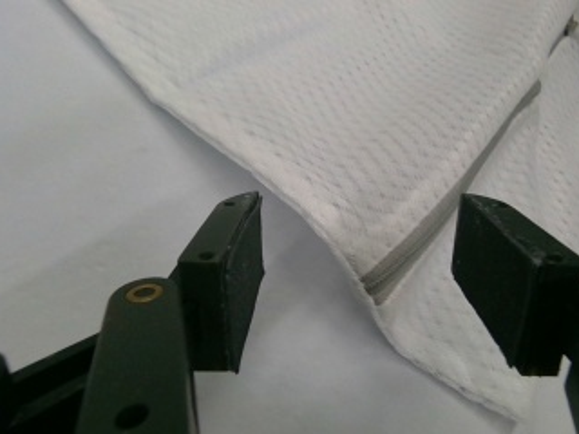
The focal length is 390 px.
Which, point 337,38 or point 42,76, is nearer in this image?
point 42,76

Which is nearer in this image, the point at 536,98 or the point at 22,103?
the point at 22,103

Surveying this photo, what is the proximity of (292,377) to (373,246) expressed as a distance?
5.0 cm

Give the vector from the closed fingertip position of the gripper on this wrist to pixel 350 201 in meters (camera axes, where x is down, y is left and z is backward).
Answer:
(-0.012, -0.004, -0.037)

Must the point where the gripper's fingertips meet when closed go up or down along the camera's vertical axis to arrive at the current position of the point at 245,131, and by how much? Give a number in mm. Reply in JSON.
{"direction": "up", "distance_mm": 41}

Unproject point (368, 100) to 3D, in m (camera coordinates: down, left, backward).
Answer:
(-0.055, -0.037, -0.181)

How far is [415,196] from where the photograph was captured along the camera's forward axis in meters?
0.147

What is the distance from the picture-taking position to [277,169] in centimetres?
15.0

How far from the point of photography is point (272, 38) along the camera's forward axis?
184 millimetres

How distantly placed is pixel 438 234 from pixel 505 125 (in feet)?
0.282

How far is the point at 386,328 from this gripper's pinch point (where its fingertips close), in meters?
0.042

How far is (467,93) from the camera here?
0.627ft

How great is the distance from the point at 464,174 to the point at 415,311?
0.065 metres

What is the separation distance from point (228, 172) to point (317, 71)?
2.79 inches

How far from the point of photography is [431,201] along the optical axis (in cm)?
14.7

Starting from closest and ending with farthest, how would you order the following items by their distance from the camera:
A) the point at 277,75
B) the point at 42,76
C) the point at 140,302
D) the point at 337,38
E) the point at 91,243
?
the point at 140,302 < the point at 91,243 < the point at 42,76 < the point at 277,75 < the point at 337,38

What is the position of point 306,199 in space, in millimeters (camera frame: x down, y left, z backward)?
(-6, -7, -142)

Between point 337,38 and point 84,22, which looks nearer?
point 84,22

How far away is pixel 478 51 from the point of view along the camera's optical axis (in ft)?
0.706

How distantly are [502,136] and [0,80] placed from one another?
0.706ft

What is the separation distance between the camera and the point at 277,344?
0.126 m

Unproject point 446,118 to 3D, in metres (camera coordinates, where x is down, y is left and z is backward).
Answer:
(-0.046, -0.074, -0.179)

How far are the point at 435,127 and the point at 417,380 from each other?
0.109 metres

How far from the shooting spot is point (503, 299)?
0.251ft

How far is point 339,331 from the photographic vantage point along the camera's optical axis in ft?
0.433

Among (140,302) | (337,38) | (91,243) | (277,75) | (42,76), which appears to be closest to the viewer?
(140,302)

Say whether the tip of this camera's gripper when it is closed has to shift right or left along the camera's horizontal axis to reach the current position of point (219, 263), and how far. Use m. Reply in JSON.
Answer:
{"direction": "left", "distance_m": 0.031}
